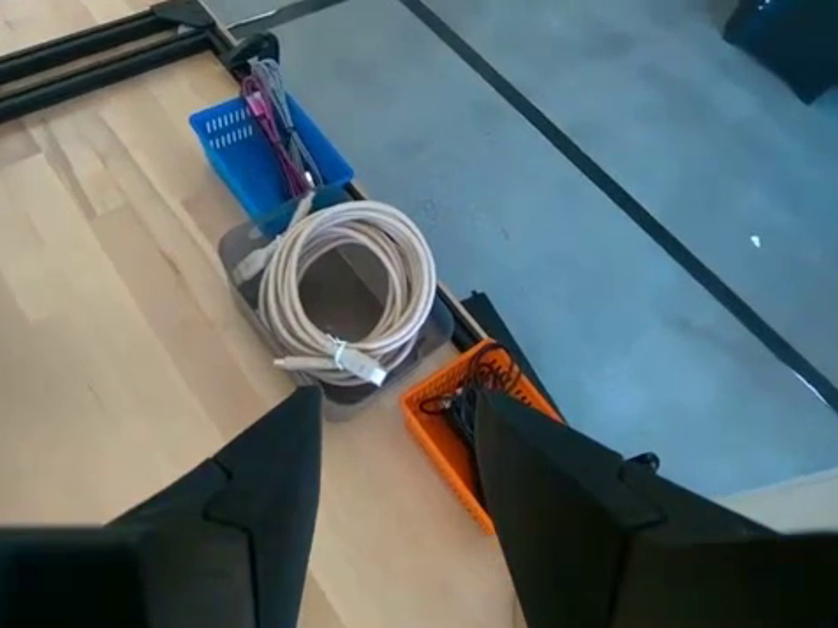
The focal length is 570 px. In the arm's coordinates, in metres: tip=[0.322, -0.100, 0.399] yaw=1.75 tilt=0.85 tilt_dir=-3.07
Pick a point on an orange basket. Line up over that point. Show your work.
Orange basket: pixel (433, 433)
Going straight down, the gripper lands at: (307, 565)
Gap right in the picture ≈ 0.113 m
Gap up in the picture ≈ 0.113 m
Picture right, in the arm's axes = (cos(yaw), sin(yaw)) = (cos(1.75), sin(1.75)) = (-0.178, 0.984)
Picture up, in the arm's axes = (-sin(yaw), cos(yaw)) = (-0.984, -0.178)
Move = gap right × picture right + gap up × picture up = 0.113 × (-0.178, 0.984) + 0.113 × (-0.984, -0.178) = (-0.131, 0.091) m
Target = tip + move = (0.322, -0.100) + (-0.131, 0.091) = (0.191, -0.009) m
Distance to move = √((-0.131)² + 0.091²) = 0.160 m
Lined up before moving (within 0.02 m)? 0.160 ≥ 0.02, so no
